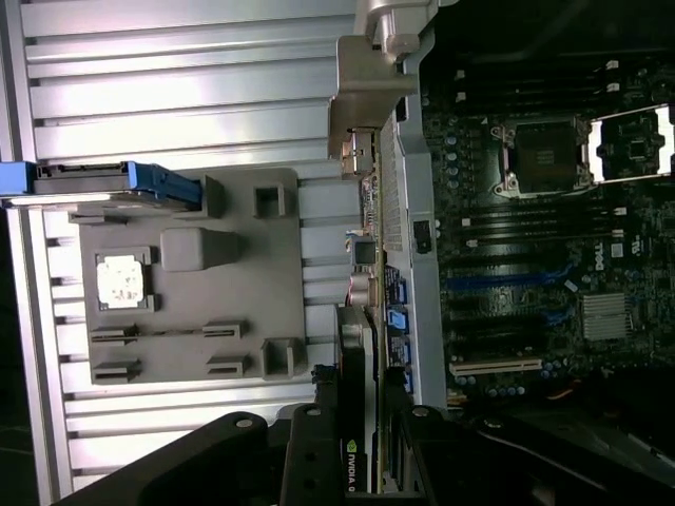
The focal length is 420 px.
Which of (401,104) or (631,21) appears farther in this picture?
(631,21)

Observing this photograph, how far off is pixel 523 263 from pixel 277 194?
245mm

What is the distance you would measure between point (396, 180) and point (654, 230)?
0.974ft

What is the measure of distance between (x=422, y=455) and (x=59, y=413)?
472 mm

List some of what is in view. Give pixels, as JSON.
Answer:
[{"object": "gpu", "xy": [364, 264]}]

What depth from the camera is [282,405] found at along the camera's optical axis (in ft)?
1.395

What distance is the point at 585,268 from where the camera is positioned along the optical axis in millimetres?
403

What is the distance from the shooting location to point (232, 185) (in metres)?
0.411

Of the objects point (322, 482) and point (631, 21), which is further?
point (631, 21)

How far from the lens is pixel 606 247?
0.402 meters

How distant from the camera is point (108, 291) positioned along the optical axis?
39.6cm

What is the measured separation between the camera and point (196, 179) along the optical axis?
0.368 m

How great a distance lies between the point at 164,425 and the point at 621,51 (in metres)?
0.578

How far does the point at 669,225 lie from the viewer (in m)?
0.402

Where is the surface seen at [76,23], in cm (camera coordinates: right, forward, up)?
(-25.9, 40.9, 23.4)

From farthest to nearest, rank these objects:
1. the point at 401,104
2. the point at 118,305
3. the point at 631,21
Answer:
the point at 118,305
the point at 631,21
the point at 401,104

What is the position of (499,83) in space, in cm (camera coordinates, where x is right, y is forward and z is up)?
(15.5, 39.2, 16.6)

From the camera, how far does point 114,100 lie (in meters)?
0.412
